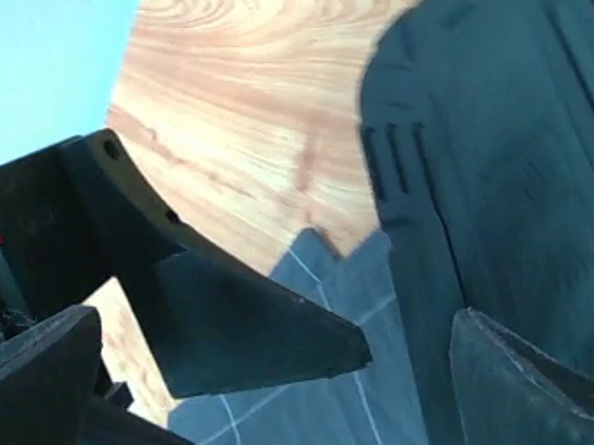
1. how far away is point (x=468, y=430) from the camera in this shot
That's 13.7 cm.
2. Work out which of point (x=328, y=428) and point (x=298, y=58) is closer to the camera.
Point (x=328, y=428).
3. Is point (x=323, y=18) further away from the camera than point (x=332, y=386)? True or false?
True
